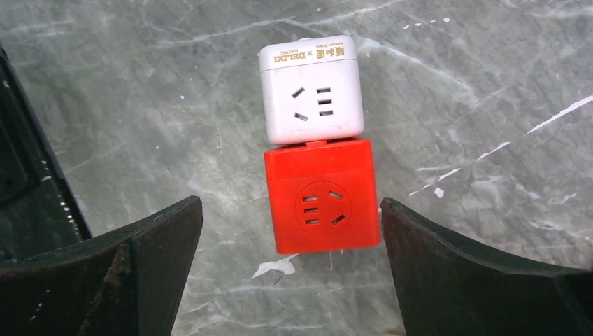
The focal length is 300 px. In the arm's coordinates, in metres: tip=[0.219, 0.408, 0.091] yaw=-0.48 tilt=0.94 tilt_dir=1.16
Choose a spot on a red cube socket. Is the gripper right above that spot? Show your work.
Red cube socket: pixel (319, 171)
Spot straight below the gripper: (294, 202)
Error right in the image ≈ 0.014 m
Error up in the image ≈ 0.016 m
Image right, in the arm's axes = (cos(yaw), sin(yaw)) = (cos(-0.48), sin(-0.48)) = (0.887, -0.462)
Image up, in the arm's axes = (-sin(yaw), cos(yaw)) = (0.462, 0.887)
Move = error right × image right + error up × image up = 0.014 × (0.887, -0.462) + 0.016 × (0.462, 0.887) = (0.020, 0.008) m
New position = tip + move = (0.219, 0.408) + (0.020, 0.008) = (0.239, 0.416) m
Length of the move = √(0.020² + 0.008²) = 0.022 m
Lined up (within 0.02 m)? 0.022 ≥ 0.02, so no
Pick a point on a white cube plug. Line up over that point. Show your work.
White cube plug: pixel (308, 66)
Spot straight below the gripper: (294, 202)
Error right in the image ≈ 0.008 m
Error up in the image ≈ 0.076 m
Image right, in the arm's axes = (cos(yaw), sin(yaw)) = (cos(-0.48), sin(-0.48)) = (0.887, -0.462)
Image up, in the arm's axes = (-sin(yaw), cos(yaw)) = (0.462, 0.887)
Move = error right × image right + error up × image up = 0.008 × (0.887, -0.462) + 0.076 × (0.462, 0.887) = (0.042, 0.064) m
New position = tip + move = (0.219, 0.408) + (0.042, 0.064) = (0.261, 0.472) m
Length of the move = √(0.042² + 0.064²) = 0.077 m
Lined up already (within 0.02 m)? 0.077 ≥ 0.02, so no
